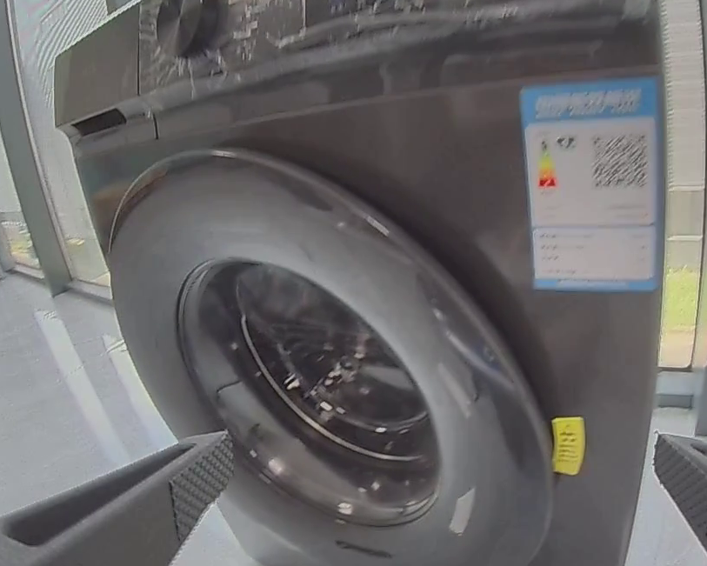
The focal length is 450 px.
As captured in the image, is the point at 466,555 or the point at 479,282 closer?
the point at 479,282

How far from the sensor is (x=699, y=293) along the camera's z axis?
0.694 m

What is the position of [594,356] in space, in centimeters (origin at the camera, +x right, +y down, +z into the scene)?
(13.7, 4.6, 23.9)

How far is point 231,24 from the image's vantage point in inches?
10.54

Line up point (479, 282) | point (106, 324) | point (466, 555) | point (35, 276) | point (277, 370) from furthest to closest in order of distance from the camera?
point (35, 276) > point (106, 324) > point (277, 370) > point (466, 555) > point (479, 282)

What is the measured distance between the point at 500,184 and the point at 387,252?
3.44 inches

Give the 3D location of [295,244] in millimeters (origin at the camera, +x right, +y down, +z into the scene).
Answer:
(-42, -27, 323)

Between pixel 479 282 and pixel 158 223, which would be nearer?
pixel 479 282

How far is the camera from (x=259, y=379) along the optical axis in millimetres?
564

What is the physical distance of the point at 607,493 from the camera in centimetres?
27.8

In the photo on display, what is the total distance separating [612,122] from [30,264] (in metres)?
3.493

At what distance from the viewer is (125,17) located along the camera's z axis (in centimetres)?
34.3

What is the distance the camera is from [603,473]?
10.72 inches

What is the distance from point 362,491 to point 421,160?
0.387m

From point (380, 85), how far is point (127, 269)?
353 millimetres

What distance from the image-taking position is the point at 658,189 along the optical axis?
18.1cm

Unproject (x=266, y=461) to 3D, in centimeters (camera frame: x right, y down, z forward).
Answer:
(-10.7, 21.4, 53.8)

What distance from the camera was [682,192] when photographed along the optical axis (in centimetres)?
66.0

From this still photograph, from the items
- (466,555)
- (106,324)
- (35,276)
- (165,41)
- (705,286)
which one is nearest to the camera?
(165,41)

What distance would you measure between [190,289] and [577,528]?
0.401 meters

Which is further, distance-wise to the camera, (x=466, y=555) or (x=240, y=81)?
(x=466, y=555)

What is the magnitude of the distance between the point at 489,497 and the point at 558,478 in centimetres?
7.5

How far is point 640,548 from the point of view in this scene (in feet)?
1.928
